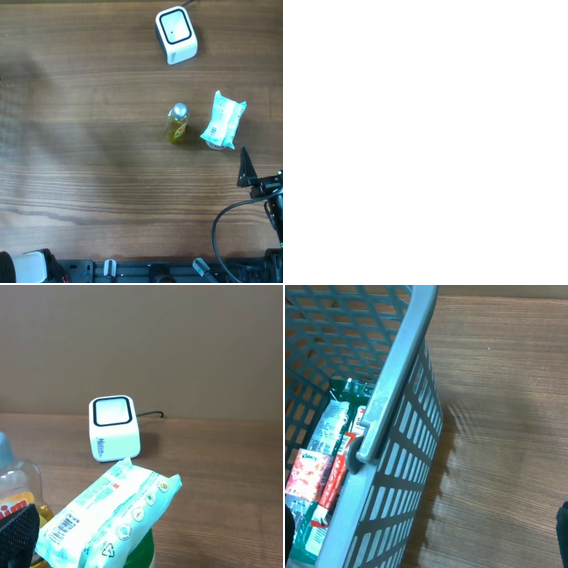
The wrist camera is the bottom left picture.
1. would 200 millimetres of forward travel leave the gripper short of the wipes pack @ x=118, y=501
no
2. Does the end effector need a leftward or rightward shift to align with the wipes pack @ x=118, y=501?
left
